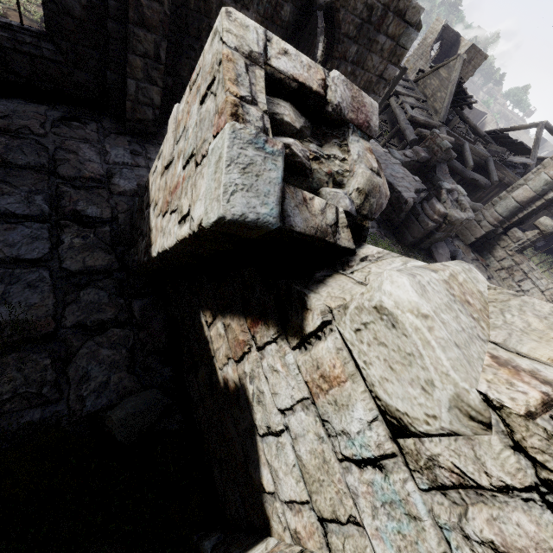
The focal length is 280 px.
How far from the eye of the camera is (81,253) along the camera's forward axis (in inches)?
189

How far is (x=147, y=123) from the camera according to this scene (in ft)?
22.7

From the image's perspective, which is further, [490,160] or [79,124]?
[490,160]

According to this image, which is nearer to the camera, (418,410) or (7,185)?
(418,410)

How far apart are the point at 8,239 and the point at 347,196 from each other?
5382mm

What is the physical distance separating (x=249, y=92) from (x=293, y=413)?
2007 millimetres

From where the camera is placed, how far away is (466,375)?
0.98 m

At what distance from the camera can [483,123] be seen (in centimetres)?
5672

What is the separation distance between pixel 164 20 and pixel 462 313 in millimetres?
7546

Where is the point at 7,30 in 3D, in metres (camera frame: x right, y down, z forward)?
(-5.37, -4.90, 5.52)

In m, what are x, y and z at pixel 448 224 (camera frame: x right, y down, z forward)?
(5.77, -1.76, 9.30)

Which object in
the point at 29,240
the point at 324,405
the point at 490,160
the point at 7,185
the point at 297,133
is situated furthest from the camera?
the point at 490,160

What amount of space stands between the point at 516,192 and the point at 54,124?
15.7 m

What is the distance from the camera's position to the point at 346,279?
1.76 meters

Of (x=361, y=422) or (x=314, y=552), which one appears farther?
(x=314, y=552)

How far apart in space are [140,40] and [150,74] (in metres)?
0.61

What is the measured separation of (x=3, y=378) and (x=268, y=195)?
14.4 ft

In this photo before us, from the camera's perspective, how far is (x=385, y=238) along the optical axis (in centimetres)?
989

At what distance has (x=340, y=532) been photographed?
1617 millimetres

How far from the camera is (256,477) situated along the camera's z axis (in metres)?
2.49

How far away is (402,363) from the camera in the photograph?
1152 mm

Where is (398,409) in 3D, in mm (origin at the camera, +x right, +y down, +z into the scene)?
(529, 574, 1196)

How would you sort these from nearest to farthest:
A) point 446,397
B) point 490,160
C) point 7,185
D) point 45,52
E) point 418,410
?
point 446,397
point 418,410
point 7,185
point 45,52
point 490,160
